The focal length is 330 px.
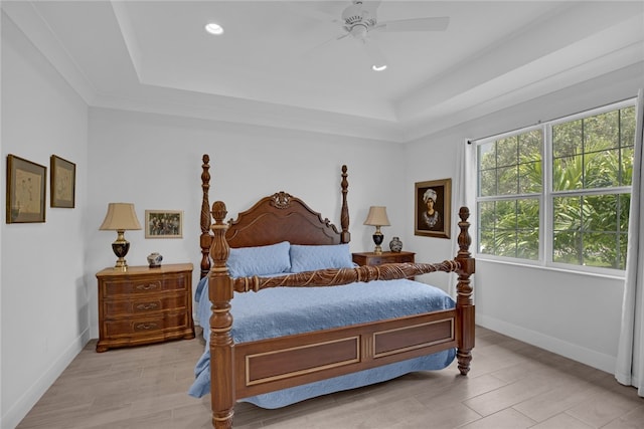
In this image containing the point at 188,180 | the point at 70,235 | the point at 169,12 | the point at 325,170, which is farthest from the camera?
the point at 325,170

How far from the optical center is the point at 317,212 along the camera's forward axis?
4672 mm

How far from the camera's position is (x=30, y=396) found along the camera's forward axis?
2309mm

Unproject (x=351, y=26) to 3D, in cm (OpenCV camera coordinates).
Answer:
(22, -139, 245)

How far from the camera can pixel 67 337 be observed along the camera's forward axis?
304 cm

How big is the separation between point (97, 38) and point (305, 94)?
2161 millimetres

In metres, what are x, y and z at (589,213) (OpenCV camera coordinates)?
(2.54, -0.01, 3.15)

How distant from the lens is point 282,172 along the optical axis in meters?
4.54

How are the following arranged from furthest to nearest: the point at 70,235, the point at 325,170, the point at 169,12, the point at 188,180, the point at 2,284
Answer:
the point at 325,170 → the point at 188,180 → the point at 70,235 → the point at 169,12 → the point at 2,284

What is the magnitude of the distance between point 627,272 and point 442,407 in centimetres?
187

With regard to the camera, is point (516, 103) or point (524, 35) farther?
point (516, 103)

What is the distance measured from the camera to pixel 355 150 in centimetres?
505

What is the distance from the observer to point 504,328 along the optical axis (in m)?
3.79

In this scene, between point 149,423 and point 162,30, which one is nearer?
point 149,423

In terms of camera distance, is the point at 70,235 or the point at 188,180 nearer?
the point at 70,235

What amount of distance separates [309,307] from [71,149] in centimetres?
277

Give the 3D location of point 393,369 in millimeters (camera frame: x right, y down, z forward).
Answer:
(569, 1226, 2623)

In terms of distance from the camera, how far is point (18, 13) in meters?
2.12

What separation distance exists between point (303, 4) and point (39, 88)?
2095mm

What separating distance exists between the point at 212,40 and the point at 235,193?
1.80 meters

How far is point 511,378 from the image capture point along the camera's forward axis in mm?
2768

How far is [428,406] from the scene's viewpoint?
2359 mm

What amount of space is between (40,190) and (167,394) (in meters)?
1.81
